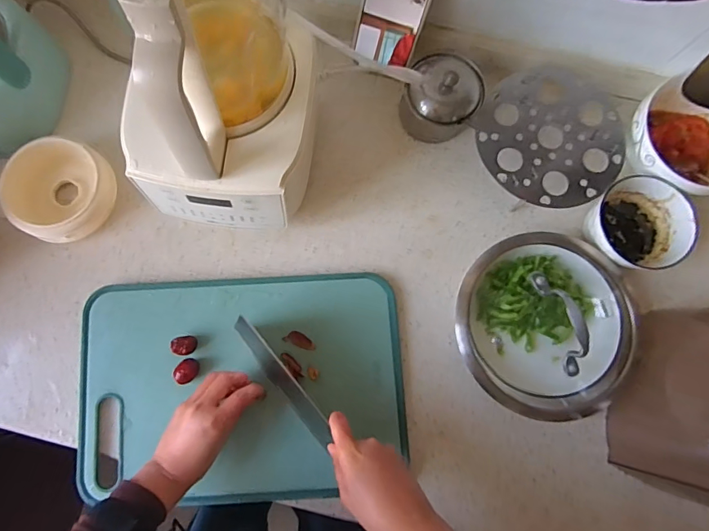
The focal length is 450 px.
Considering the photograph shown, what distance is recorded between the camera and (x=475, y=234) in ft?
1.885

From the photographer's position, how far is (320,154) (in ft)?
1.833

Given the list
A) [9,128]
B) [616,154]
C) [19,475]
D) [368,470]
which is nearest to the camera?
[368,470]

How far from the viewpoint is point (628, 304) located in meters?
0.550

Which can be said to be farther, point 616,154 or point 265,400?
point 616,154

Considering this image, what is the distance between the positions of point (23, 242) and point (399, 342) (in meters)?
0.469

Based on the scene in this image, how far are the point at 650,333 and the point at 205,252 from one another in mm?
523

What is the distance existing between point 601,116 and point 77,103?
653 mm

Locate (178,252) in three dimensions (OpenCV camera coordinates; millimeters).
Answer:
(-214, -15, 520)

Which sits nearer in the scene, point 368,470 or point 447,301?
point 368,470

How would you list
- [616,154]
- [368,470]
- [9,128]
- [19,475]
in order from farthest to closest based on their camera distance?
[19,475], [616,154], [9,128], [368,470]

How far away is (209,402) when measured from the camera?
1.397 feet

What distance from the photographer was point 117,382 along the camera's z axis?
0.476 metres

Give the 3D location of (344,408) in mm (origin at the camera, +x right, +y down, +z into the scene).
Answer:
(-13, 160, 499)

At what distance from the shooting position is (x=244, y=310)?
0.505m

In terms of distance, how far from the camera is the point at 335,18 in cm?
59.3

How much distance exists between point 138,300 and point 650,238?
614 mm

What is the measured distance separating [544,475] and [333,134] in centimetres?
46.9

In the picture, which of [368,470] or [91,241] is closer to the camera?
[368,470]

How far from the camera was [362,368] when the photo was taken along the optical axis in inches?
20.21

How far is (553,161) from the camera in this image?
1.800 feet

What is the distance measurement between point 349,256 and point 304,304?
82 millimetres

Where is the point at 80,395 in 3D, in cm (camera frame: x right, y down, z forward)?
(-31.0, 14.7, 46.9)
